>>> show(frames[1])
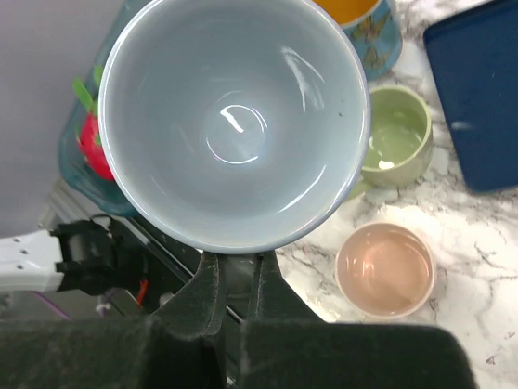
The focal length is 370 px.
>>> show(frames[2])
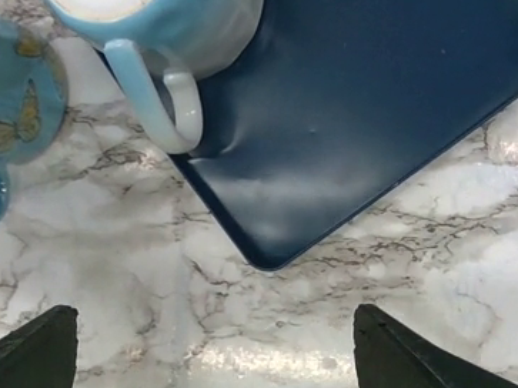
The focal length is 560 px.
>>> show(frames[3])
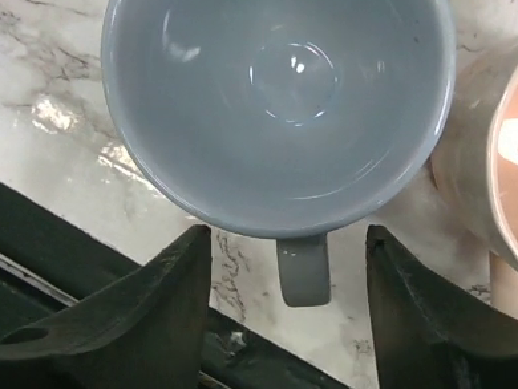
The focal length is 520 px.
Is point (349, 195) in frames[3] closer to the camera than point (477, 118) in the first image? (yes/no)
Yes.
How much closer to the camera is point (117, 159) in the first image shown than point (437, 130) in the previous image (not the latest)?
171 millimetres.
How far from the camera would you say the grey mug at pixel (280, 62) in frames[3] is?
About 153 millimetres.
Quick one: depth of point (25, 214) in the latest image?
About 241 millimetres.
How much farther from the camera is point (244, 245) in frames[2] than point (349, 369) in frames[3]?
76 millimetres.
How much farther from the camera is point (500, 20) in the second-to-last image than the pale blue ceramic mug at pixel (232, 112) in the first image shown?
128 millimetres.
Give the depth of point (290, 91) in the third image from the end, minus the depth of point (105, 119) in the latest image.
-94 millimetres.
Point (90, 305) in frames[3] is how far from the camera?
About 95 millimetres.
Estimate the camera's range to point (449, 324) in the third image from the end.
About 364 millimetres.
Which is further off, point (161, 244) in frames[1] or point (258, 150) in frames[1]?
Point (161, 244) in frames[1].
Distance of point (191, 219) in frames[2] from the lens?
About 324 millimetres.
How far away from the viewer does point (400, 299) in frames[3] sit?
About 91 millimetres.
